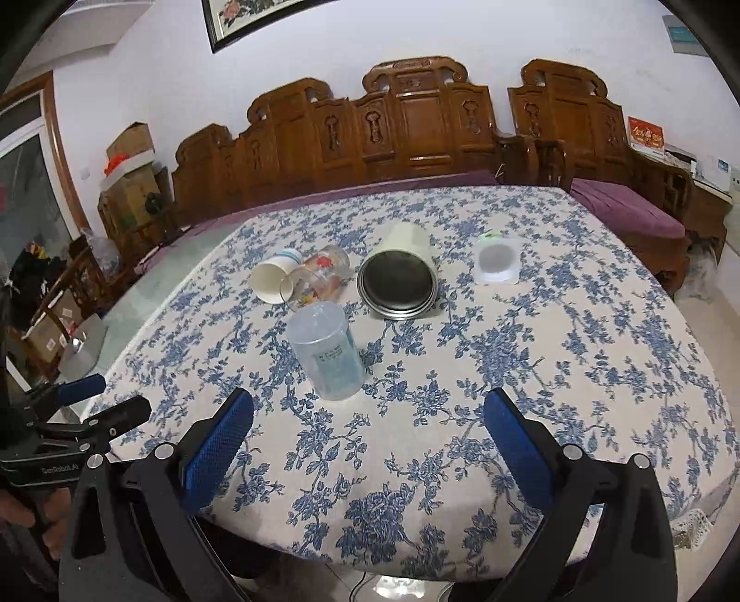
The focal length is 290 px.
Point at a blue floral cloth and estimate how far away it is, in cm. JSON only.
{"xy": [394, 479], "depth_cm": 19.8}
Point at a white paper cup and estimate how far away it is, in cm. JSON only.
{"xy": [266, 279], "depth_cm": 41.1}
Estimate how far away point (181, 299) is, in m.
0.524
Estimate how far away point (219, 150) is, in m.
1.428
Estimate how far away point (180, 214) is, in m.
1.701
